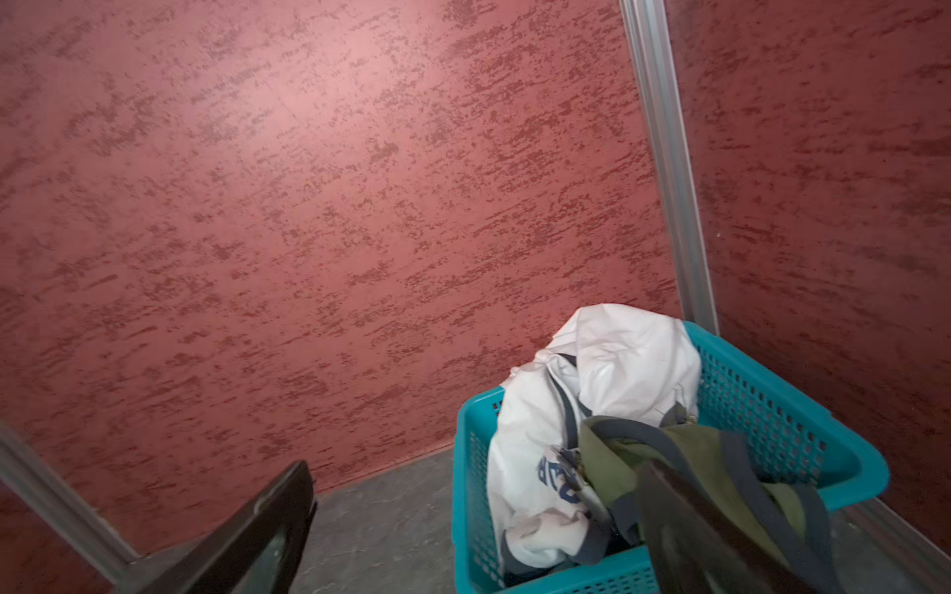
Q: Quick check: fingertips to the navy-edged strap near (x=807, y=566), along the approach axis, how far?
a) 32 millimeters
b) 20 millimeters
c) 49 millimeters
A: c
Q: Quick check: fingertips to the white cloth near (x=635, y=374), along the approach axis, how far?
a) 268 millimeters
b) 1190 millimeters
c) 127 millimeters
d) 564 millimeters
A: a
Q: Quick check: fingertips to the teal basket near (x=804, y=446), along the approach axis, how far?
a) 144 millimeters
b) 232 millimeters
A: a
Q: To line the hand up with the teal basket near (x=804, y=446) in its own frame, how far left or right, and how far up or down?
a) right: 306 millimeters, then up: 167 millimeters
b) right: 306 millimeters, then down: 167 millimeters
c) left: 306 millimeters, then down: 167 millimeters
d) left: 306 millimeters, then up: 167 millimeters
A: b
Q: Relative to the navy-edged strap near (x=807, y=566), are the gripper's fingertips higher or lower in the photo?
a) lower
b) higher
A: b
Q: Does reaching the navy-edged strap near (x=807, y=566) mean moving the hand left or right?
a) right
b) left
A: a
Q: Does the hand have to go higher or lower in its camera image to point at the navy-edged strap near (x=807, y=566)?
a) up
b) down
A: b
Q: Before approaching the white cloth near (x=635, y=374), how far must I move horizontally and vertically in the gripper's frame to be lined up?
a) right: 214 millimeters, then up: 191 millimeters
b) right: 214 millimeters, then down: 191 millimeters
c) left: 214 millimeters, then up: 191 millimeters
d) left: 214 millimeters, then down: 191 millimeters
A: b
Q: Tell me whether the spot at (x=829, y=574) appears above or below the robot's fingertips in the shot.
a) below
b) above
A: a
